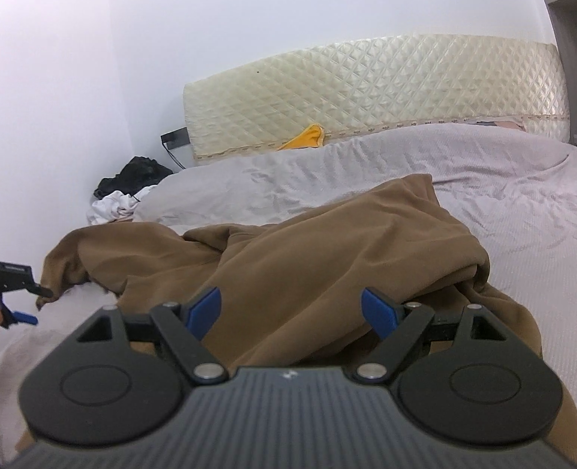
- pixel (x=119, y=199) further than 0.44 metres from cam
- Yes
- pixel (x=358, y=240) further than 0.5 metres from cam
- No
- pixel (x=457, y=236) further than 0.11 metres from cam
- Yes
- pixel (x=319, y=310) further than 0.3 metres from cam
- No
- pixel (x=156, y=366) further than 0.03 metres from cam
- Yes
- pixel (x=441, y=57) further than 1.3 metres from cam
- No
